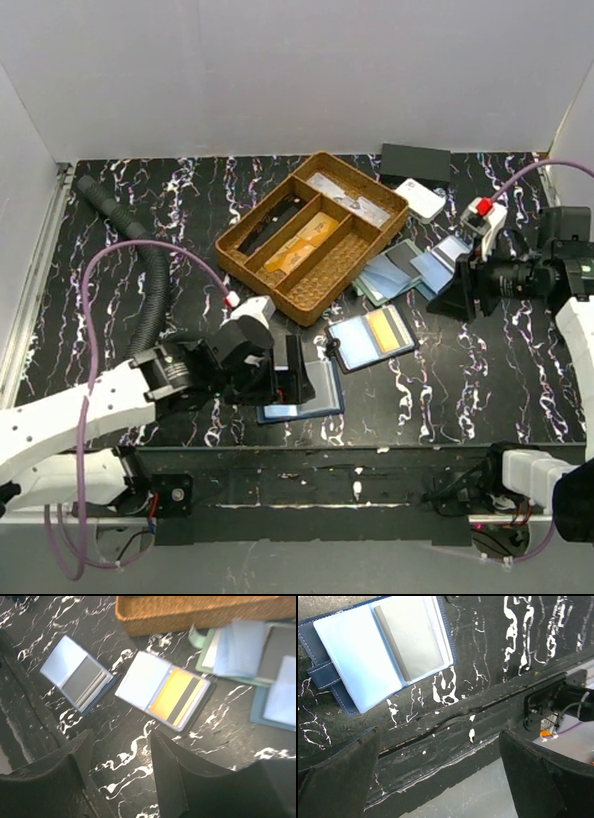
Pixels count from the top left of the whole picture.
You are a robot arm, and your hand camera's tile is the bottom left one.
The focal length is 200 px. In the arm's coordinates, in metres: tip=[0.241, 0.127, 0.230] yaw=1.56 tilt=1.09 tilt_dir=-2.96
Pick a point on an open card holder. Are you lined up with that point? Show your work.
Open card holder: at (143, 679)
Where the gripper would land, going straight down: (164, 739)
Error right in the picture ≈ -0.031 m
Error up in the picture ≈ 0.108 m
Picture right, in the arm's axes = (cos(yaw), sin(yaw)) = (cos(1.56), sin(1.56)) = (0.011, 1.000)
Picture up, in the arm's axes = (-sin(yaw), cos(yaw)) = (-1.000, 0.011)
Move = error right × picture right + error up × picture up = -0.031 × (0.011, 1.000) + 0.108 × (-1.000, 0.011) = (-0.108, -0.030) m
Target = tip + move = (0.241, 0.127) + (-0.108, -0.030) = (0.133, 0.097) m
Distance to move = √((-0.108)² + (-0.030)²) = 0.112 m
Lined up (within 0.02 m)? 0.112 ≥ 0.02, so no
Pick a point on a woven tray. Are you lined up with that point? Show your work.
Woven tray: at (206, 609)
Where the gripper would land, going straight down: (164, 739)
Error right in the picture ≈ 0.080 m
Error up in the picture ≈ 0.185 m
Picture right, in the arm's axes = (cos(yaw), sin(yaw)) = (cos(1.56), sin(1.56)) = (0.011, 1.000)
Picture up, in the arm's axes = (-sin(yaw), cos(yaw)) = (-1.000, 0.011)
Move = error right × picture right + error up × picture up = 0.080 × (0.011, 1.000) + 0.185 × (-1.000, 0.011) = (-0.184, 0.082) m
Target = tip + move = (0.241, 0.127) + (-0.184, 0.082) = (0.057, 0.209) m
Distance to move = √((-0.184)² + 0.082²) = 0.201 m
Lined up (within 0.02 m)? 0.201 ≥ 0.02, so no
